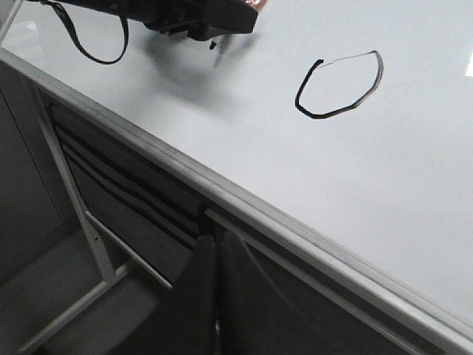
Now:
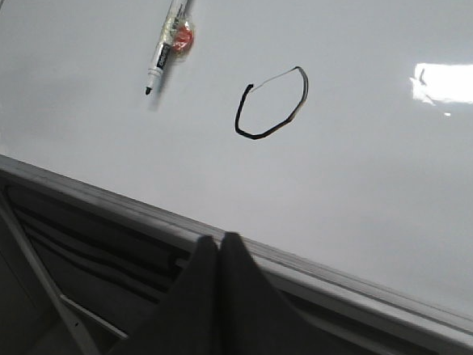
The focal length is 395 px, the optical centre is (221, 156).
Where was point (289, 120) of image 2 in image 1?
[354, 107]
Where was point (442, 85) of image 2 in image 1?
out of view
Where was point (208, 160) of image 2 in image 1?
[261, 129]
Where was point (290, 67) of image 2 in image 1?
[367, 50]
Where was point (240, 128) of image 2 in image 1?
[300, 103]
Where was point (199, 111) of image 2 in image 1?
[260, 77]
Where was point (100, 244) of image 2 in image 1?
[135, 178]
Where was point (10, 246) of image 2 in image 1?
[43, 156]
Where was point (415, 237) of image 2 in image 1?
[458, 250]
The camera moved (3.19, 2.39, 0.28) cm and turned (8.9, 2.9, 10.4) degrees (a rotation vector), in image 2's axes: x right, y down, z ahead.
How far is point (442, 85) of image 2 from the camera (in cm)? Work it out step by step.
Same point in image 1: out of view, so can't triangulate
Estimated depth ≈ 29.3 cm
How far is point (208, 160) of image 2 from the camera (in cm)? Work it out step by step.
Same point in image 1: (261, 129)
Lens distortion: small
Corrected for the turn = (261, 129) rotated by (-8.9, -2.9, -10.4) degrees = (241, 185)
Disparity in x = 241 − 208 = 33 px
Pixels from centre = 241 − 221 = 20 px
Depth = (focal length × move right − pixels from centre × move ahead) / disparity = (395 × 3.19 − 20 × 0.28) / 33 = (1260.05 − 5.6) / 33 = 1254.45 / 33 = 38.0 cm
